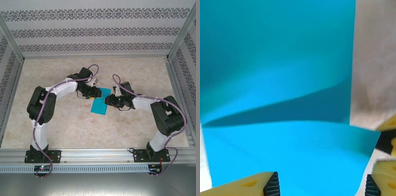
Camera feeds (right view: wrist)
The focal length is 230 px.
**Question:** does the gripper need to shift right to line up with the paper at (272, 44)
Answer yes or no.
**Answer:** No

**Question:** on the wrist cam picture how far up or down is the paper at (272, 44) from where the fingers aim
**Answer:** Up 4 centimeters

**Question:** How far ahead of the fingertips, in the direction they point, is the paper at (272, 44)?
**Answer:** ~6 centimeters

